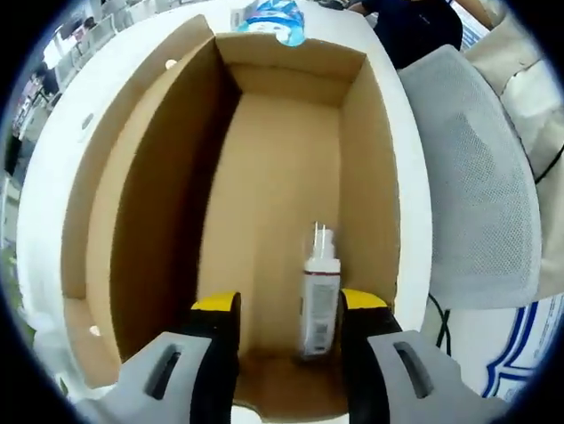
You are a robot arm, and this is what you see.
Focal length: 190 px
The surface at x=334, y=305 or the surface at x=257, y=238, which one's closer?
the surface at x=334, y=305
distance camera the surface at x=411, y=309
159 mm
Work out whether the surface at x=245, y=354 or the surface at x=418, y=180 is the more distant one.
the surface at x=418, y=180
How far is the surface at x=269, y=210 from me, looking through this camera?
169 mm
